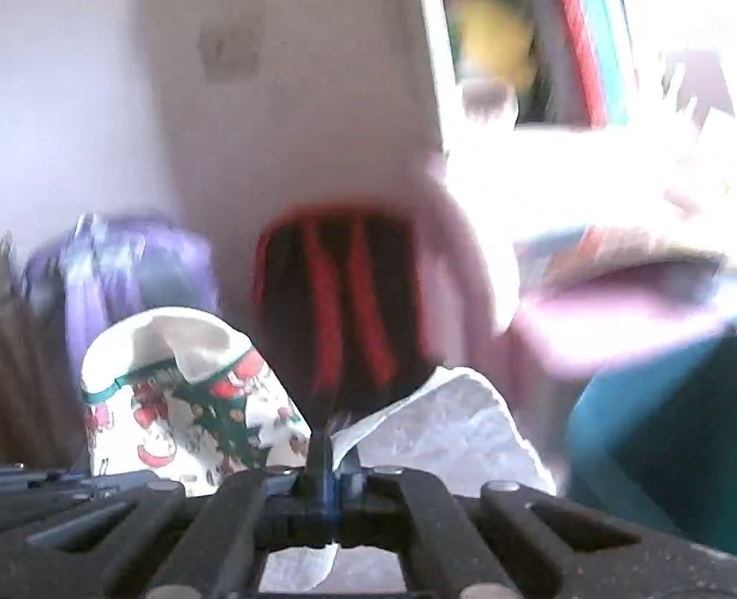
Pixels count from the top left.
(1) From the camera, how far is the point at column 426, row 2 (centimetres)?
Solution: 57.4 centimetres.
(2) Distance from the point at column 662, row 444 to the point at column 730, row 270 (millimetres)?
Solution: 157 millimetres.
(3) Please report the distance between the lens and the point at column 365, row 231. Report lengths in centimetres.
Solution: 82.1 centimetres.
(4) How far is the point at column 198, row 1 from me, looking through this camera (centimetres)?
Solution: 73.5 centimetres.
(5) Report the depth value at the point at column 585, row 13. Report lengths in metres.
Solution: 0.558 metres.
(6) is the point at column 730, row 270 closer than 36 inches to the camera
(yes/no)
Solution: Yes.
